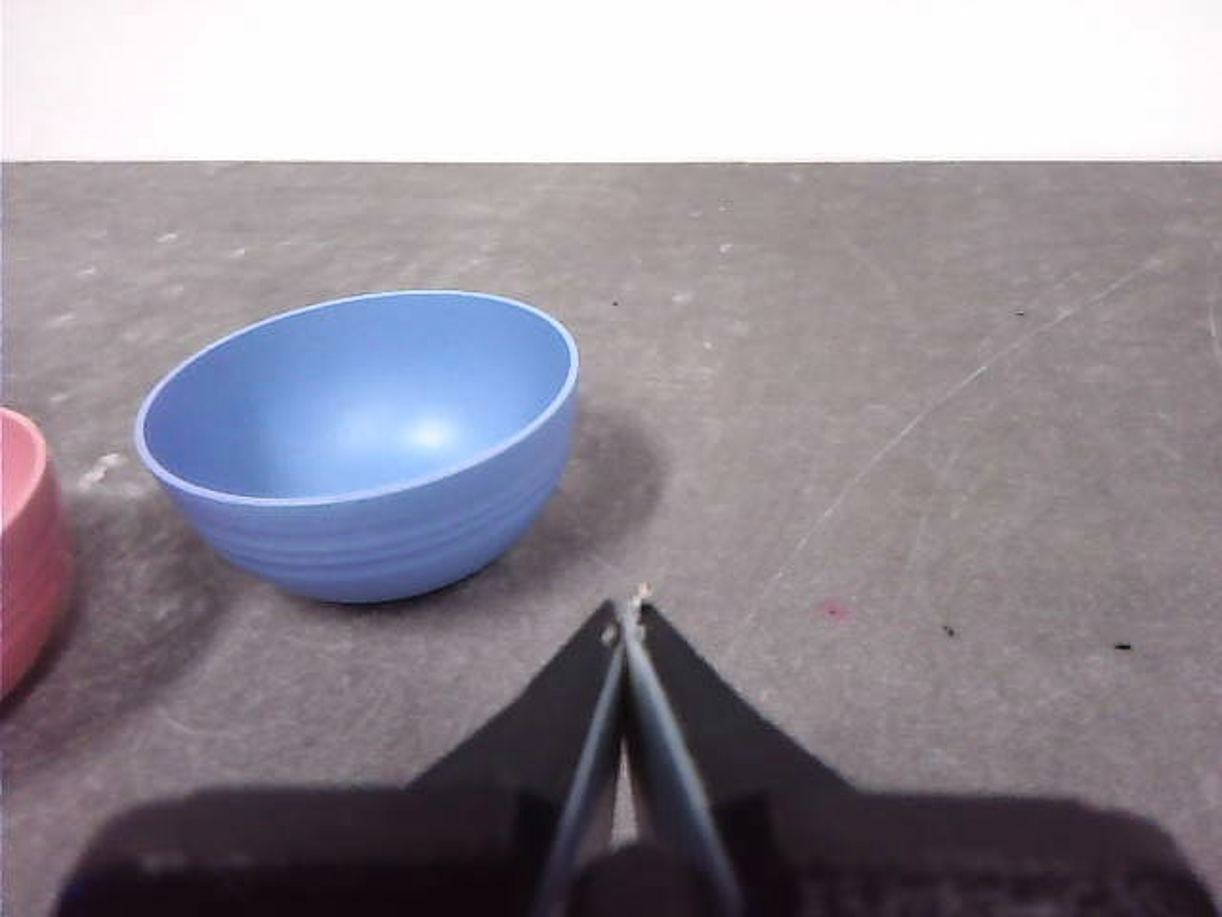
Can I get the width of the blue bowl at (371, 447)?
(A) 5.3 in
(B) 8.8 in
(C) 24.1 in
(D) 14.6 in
(A) 5.3 in
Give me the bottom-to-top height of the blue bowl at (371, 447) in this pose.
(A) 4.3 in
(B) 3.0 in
(B) 3.0 in
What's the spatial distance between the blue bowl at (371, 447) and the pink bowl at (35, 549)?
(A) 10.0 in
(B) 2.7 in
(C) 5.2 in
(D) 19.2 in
(C) 5.2 in
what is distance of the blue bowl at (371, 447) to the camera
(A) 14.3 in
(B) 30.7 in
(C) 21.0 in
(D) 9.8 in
(A) 14.3 in
